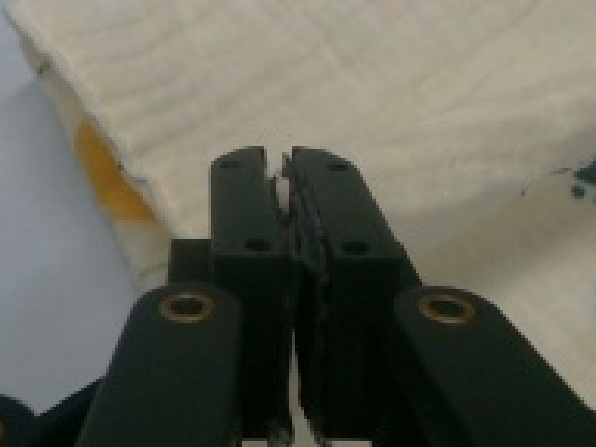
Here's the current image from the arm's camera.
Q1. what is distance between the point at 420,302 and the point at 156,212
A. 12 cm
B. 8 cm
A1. B

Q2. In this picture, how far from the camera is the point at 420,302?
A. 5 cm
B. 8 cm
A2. B

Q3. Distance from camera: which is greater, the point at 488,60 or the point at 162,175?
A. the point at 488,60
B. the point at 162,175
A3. A

